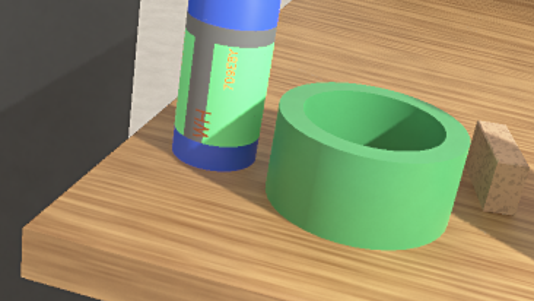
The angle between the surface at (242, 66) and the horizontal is 90°.
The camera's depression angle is 25°.
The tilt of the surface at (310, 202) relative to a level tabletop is 90°.
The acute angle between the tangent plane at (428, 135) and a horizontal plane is 90°.
